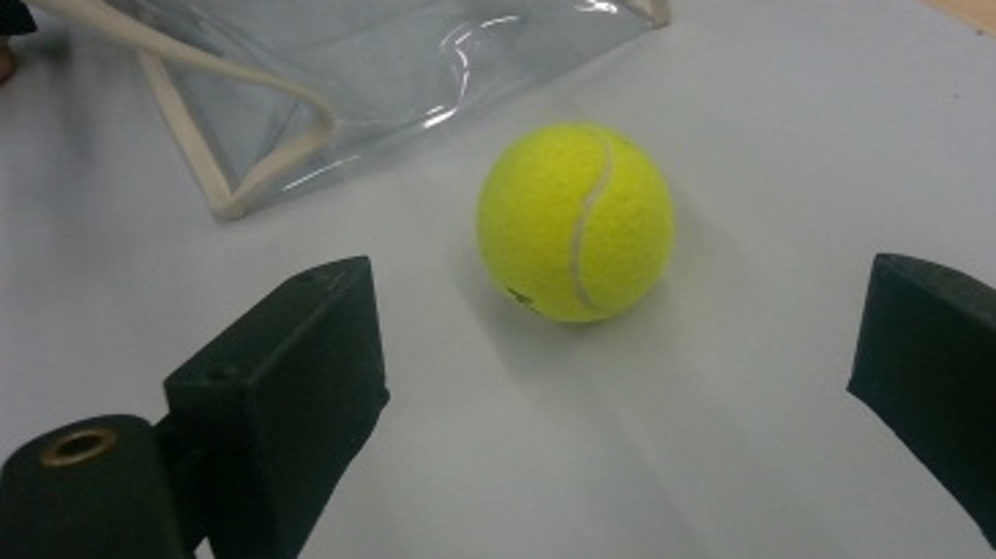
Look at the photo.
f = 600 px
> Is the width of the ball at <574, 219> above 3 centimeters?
yes
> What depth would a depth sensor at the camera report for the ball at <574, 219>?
approx. 17.7 centimeters
